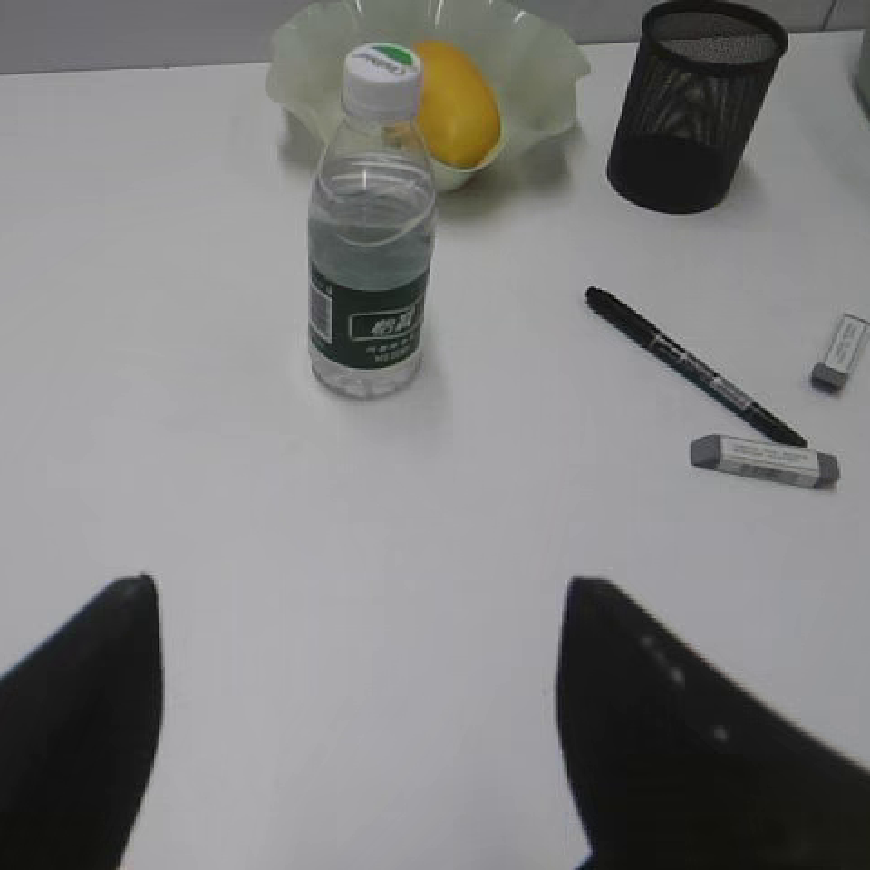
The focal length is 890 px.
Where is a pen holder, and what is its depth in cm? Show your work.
Position in the image: (673, 91)
Opposite edges: (628, 90), (753, 121)
Span in the image = √((753 − 628)² + (121 − 90)²) = 129 px
Actual span ≈ 7.3 cm
Depth = focal length × actual span ÷ span in the image = 890 × 7.3 ÷ 129 = 50.4 cm
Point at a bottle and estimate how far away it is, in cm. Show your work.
Position in the image: (370, 207)
Opposite edges: (309, 220), (434, 220)
Span in the image = 434 − 309 = 125 px
Actual span ≈ 5.5 cm
Depth = focal length × actual span ÷ span in the image = 890 × 5.5 ÷ 125 = 39.2 cm
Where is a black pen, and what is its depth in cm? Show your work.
Position in the image: (633, 325)
Opposite edges: (588, 292), (802, 447)
Span in the image = √((802 − 588)² + (447 − 292)²) = 264 px
Actual span ≈ 13.7 cm
Depth = focal length × actual span ÷ span in the image = 890 × 13.7 ÷ 264 = 46.2 cm
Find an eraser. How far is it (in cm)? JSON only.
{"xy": [798, 466], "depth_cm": 42.6}
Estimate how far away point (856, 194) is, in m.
0.583
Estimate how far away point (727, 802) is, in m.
0.071
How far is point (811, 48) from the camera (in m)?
0.708
